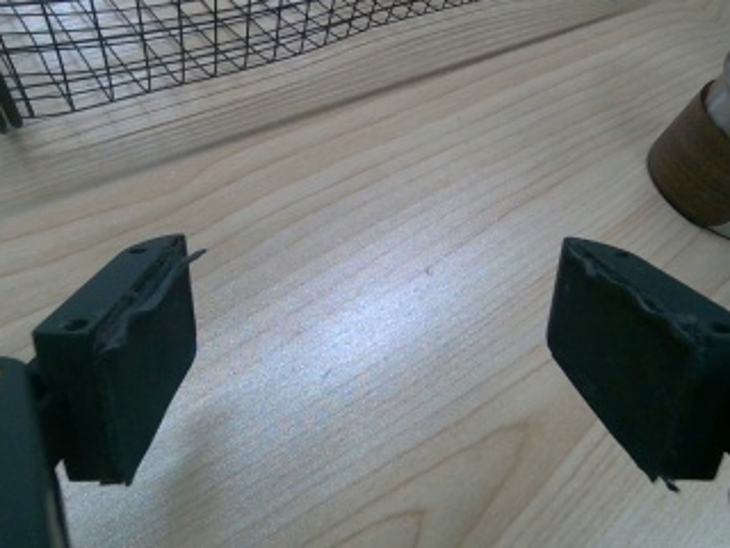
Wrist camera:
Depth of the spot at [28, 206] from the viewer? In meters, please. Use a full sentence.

The spot at [28, 206] has a depth from the camera of 0.15 meters.

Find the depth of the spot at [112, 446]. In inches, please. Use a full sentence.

The spot at [112, 446] appears at a camera distance of 3 inches.

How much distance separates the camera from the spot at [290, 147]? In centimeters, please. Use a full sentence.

From where the picture was taken, the spot at [290, 147] is about 19 centimeters away.

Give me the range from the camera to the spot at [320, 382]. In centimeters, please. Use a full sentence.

The z-distance from the camera to the spot at [320, 382] is 14 centimeters.

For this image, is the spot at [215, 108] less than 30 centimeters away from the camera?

Yes

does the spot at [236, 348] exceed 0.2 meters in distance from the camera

No

